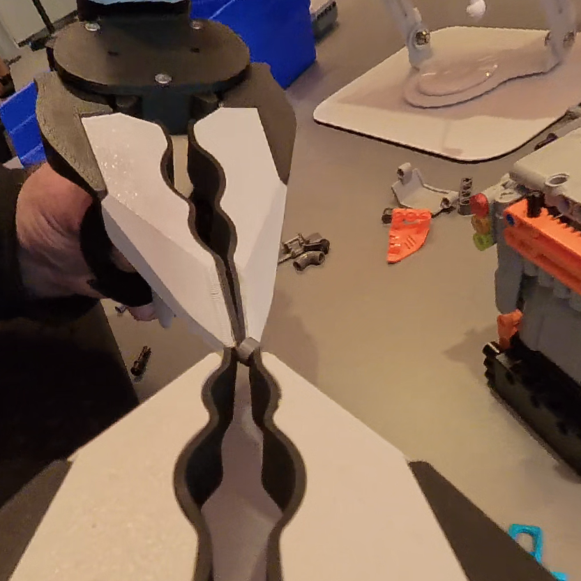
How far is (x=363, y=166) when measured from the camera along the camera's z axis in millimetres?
479

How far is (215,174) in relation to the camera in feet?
0.652

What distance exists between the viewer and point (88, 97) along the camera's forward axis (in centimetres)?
21.3

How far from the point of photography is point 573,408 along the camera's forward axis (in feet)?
0.737

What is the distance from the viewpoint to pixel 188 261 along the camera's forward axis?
16.4cm

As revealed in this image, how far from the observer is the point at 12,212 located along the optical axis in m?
0.309
